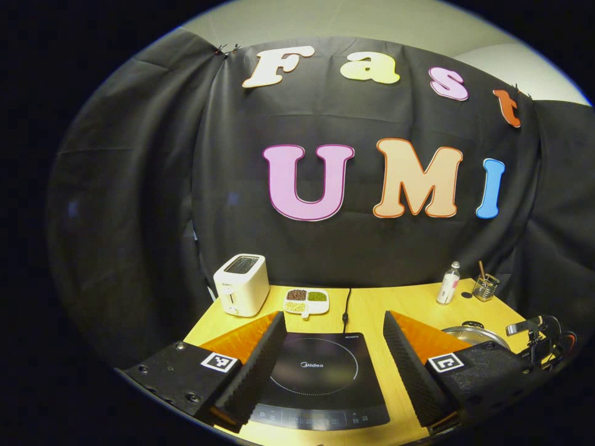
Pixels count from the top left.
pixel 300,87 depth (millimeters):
561
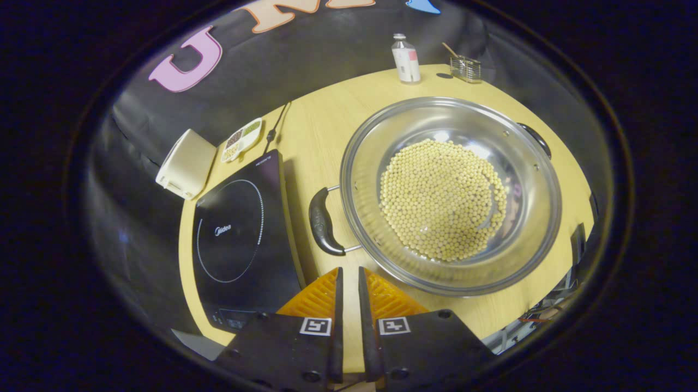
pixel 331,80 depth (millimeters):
460
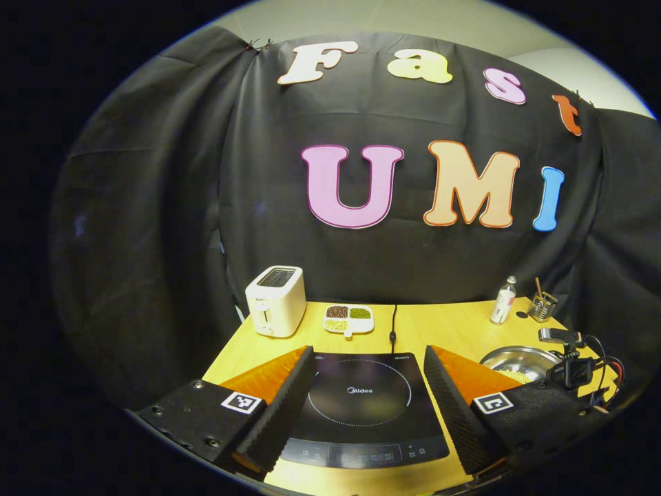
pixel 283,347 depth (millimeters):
509
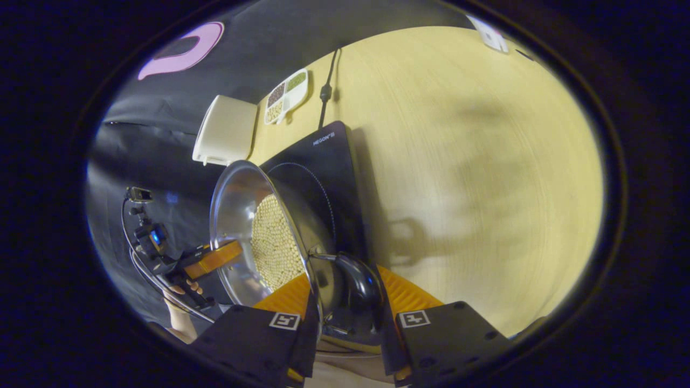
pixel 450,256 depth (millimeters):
162
